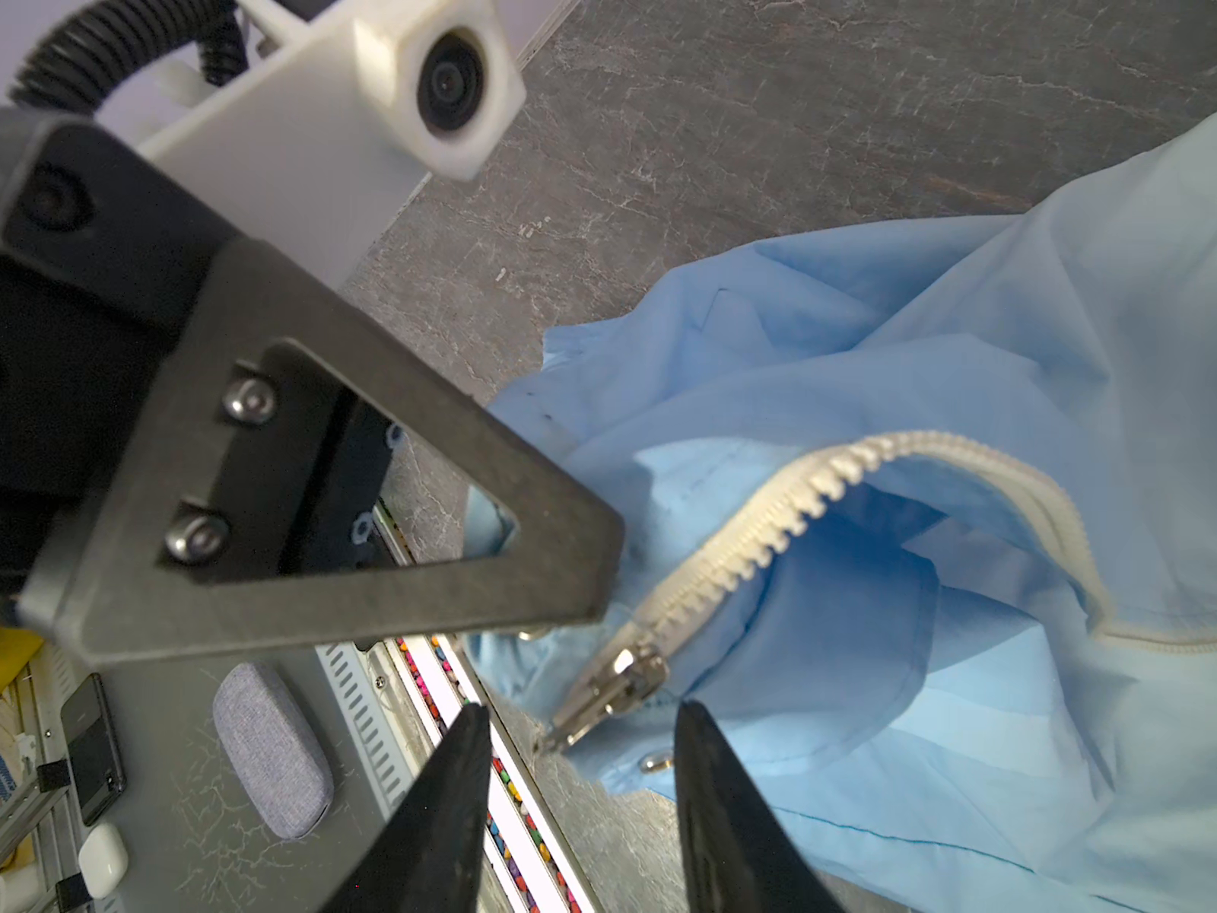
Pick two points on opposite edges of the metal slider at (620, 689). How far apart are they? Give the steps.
Actual size ≈ 2.3 cm
Endpoints: (559, 751), (658, 652)
Size in pixels = √((658 - 559)² + (751 - 652)²) = 140 px
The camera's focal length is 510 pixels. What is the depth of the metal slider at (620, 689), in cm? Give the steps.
Depth = focal length × actual size / size in pixels = 510 × 2.3 / 140 = 8.4 cm
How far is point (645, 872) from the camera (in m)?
0.358
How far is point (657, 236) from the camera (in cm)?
45.3
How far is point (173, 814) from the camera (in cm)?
52.1
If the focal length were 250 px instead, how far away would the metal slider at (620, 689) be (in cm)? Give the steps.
Depth = focal length × actual size / size in pixels = 250 × 2.3 / 140 = 4.1 cm
